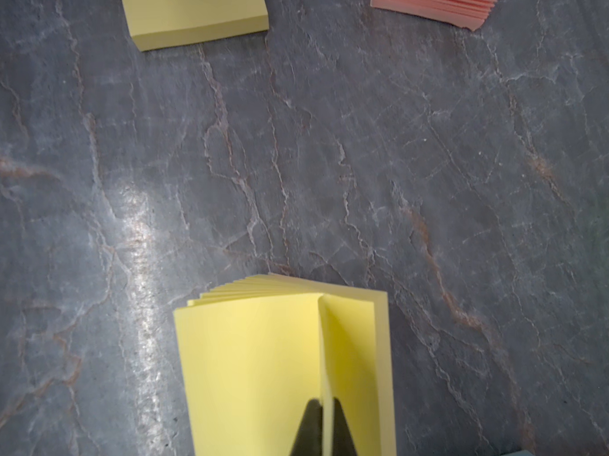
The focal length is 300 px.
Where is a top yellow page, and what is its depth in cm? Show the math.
Location: (170, 17)
Edges: (127, 20), (267, 20)
Size in pixels = 267 - 127 = 140 px
True size ≈ 7.6 cm
Depth = focal length * true size / size in pixels = 300 * 7.6 / 140 = 16.3 cm
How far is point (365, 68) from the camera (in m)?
0.19
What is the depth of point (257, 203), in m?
0.18
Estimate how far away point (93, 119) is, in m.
0.17
